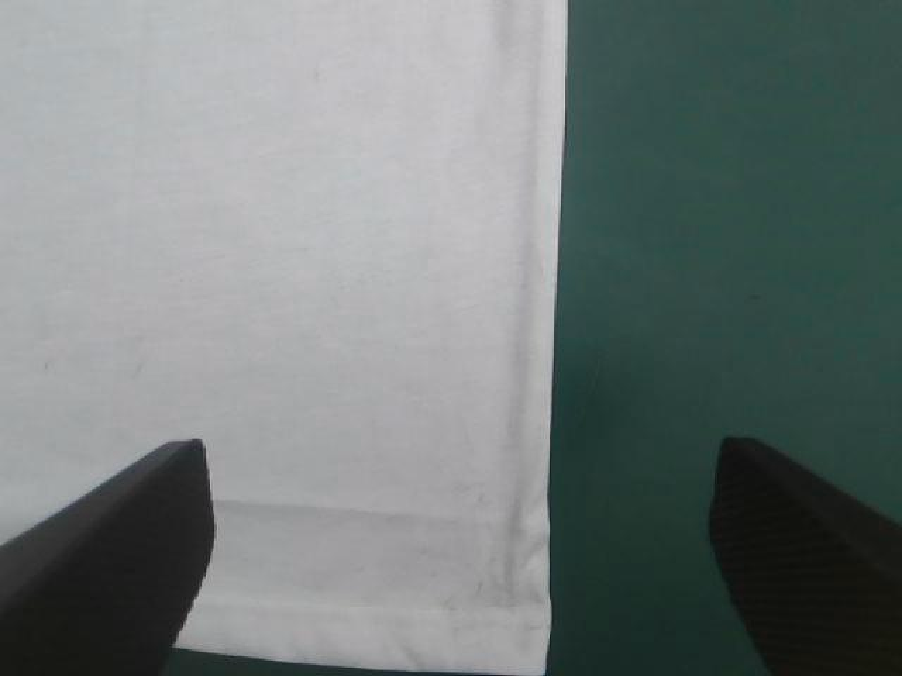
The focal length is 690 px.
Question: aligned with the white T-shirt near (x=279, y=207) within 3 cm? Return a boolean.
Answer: false

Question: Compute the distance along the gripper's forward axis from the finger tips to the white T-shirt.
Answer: 14.7 cm

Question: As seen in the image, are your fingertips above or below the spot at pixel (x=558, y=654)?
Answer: above

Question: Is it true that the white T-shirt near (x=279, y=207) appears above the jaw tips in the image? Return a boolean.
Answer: true

